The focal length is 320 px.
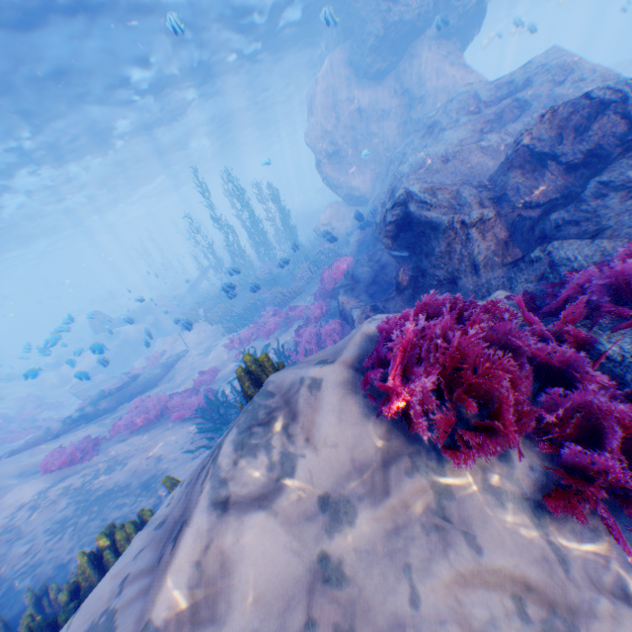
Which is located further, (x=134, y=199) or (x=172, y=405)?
(x=134, y=199)

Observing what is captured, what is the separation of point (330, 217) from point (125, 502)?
16795mm

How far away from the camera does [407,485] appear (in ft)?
7.25

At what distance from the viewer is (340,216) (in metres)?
19.3

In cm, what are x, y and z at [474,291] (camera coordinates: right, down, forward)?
(241, -37, 480)

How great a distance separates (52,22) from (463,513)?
16.6m

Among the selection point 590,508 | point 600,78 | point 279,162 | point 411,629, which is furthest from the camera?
point 279,162

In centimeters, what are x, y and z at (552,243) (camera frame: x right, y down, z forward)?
(319, -98, 426)

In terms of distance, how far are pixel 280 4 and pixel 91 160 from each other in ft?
53.5

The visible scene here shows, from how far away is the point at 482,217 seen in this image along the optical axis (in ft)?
17.0

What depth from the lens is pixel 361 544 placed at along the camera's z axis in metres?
1.94

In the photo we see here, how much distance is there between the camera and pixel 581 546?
6.72 feet

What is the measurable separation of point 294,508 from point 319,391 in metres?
0.86

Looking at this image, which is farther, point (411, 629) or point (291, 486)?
point (291, 486)

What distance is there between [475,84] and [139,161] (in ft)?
87.5

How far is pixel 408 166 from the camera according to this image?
9.43 m

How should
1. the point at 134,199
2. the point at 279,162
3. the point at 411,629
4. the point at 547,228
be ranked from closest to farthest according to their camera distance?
1. the point at 411,629
2. the point at 547,228
3. the point at 134,199
4. the point at 279,162

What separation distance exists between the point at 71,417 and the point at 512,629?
14989 mm

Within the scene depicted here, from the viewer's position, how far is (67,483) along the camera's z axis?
852 cm

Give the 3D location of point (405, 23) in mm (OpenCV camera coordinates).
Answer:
(4242, -13898, 15000)

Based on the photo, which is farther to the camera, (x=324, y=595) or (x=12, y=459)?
(x=12, y=459)

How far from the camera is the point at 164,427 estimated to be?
33.8 feet

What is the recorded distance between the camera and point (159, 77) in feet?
53.3
